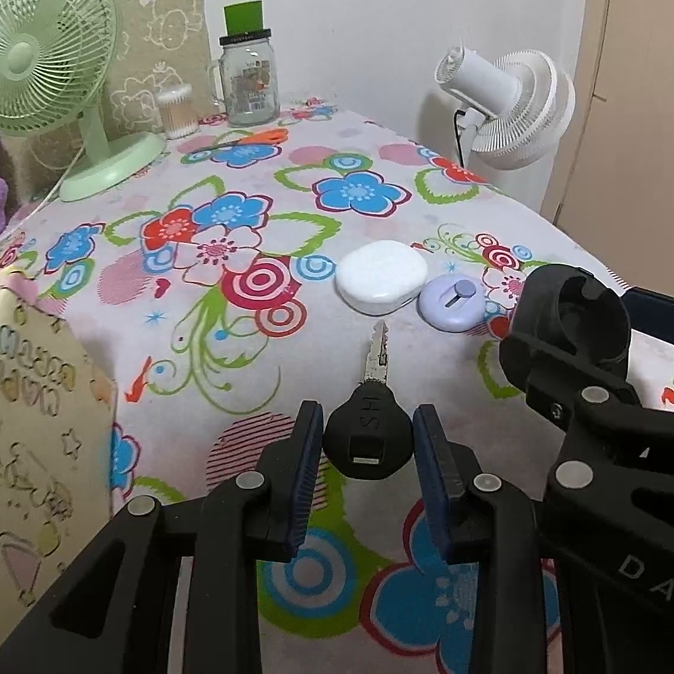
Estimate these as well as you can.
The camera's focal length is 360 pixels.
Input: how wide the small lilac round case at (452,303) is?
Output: Roughly 41 millimetres.
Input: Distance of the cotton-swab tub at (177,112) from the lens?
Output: Depth: 423 millimetres.
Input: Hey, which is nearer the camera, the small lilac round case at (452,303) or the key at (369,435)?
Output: Pretty sure it's the key.
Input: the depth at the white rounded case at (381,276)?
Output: Depth: 205 millimetres.
